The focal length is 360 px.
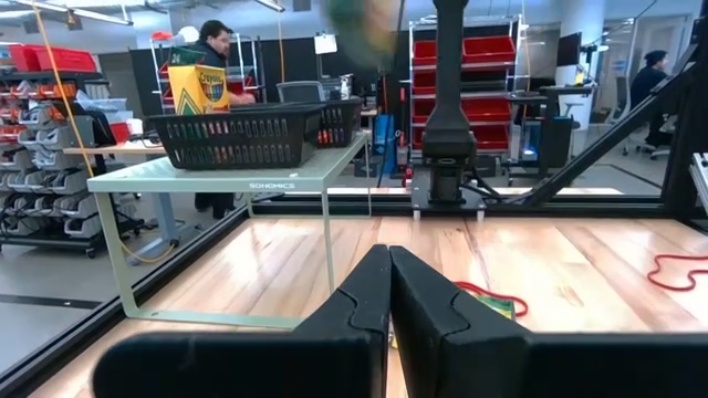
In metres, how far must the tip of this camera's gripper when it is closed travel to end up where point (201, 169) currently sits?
0.295

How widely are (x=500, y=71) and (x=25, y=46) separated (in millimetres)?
3747

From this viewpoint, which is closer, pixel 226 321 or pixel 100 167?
pixel 226 321

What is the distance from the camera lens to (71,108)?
2.076m

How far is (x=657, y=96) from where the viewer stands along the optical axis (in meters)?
0.530

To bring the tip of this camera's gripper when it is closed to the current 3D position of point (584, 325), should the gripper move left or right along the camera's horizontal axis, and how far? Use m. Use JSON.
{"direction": "right", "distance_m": 0.205}

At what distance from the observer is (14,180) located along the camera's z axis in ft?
7.593

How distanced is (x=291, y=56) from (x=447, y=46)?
3512 millimetres

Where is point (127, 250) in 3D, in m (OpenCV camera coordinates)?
(-1.578, 0.333, 2.445)

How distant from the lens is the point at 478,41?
3.573m

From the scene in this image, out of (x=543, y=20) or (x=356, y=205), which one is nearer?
(x=356, y=205)

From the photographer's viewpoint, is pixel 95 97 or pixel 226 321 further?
pixel 95 97

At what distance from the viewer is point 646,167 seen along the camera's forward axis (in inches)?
135.37

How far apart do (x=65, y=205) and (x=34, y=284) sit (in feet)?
1.677

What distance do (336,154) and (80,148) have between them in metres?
2.435

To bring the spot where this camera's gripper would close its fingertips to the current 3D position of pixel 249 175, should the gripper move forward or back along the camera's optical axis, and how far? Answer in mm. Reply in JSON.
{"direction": "forward", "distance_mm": 213}

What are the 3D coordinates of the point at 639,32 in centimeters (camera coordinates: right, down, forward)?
(288.7, -173.0, 361.6)

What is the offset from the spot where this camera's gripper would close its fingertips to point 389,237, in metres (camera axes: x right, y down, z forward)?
(0.041, 0.035, 0.445)

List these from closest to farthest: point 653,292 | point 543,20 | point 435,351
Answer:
1. point 435,351
2. point 653,292
3. point 543,20

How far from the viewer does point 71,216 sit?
7.602ft

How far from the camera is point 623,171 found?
3.381 m

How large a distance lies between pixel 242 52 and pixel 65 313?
299.1 centimetres

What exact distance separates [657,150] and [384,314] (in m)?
4.771

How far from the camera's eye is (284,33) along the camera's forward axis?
3.866 m

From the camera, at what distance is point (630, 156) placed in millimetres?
3682

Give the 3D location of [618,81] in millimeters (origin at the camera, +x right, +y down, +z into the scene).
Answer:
(2662, -1229, 3600)

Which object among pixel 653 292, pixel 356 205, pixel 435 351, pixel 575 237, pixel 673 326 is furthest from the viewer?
pixel 356 205
